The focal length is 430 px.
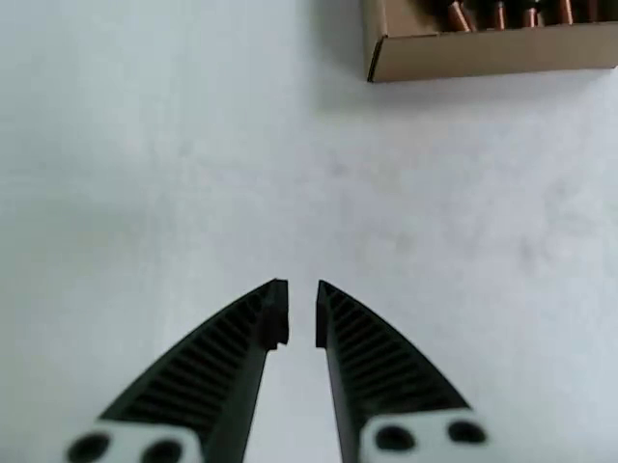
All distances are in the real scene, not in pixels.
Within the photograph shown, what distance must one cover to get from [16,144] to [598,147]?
352 mm

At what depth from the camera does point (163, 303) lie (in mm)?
252

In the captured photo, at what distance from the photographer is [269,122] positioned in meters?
0.267

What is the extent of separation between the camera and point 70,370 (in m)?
0.248

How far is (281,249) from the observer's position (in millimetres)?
255

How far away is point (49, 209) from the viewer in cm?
26.2

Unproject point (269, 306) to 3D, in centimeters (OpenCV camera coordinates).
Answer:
(-1.1, 2.0, 11.8)

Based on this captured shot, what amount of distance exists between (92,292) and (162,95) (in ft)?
0.415

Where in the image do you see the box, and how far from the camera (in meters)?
[483,55], 0.240 meters

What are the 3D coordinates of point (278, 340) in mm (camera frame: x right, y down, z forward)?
(-9, 31, 123)

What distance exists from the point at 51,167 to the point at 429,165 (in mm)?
228

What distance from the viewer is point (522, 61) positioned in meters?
0.248

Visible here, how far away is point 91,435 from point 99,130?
237 mm

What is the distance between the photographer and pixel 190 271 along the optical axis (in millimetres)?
254

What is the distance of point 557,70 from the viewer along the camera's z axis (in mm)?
265
